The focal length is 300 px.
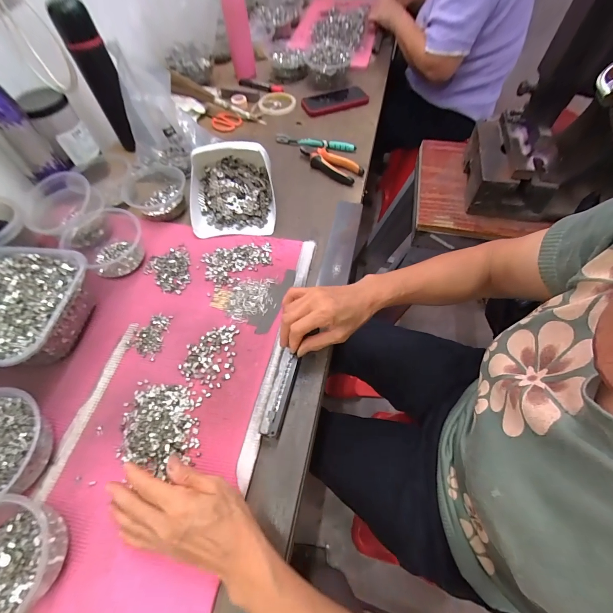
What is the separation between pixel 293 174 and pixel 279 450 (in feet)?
1.774

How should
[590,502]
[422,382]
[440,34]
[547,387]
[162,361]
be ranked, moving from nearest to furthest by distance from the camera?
[590,502] < [547,387] < [162,361] < [422,382] < [440,34]

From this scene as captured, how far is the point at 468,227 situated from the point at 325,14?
1.269 meters

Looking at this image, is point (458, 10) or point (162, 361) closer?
point (162, 361)

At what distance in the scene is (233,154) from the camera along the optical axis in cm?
58.4

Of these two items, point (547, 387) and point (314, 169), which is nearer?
point (547, 387)

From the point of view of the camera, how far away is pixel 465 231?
60.3 cm

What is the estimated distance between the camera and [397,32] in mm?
1034

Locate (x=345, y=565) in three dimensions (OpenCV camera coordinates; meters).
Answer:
(0.110, 0.721, 0.845)

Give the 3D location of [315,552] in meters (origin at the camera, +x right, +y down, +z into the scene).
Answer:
(0.025, 0.689, 0.852)

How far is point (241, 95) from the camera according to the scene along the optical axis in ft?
2.569

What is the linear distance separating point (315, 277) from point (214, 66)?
85.3 cm

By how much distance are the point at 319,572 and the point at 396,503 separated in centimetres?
52.7

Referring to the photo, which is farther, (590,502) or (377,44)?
(377,44)

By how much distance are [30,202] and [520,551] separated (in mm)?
846

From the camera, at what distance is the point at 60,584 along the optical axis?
0.302 metres

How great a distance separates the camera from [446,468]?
42.1 cm

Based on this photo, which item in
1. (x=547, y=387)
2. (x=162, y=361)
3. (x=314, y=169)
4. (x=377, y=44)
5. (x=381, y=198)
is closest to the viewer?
(x=547, y=387)

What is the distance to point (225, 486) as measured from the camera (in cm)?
30.7

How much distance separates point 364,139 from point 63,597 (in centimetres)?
93.1

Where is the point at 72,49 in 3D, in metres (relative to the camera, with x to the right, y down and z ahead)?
(-0.418, -0.459, 0.543)

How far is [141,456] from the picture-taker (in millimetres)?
360

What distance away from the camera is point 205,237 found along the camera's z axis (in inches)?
21.51
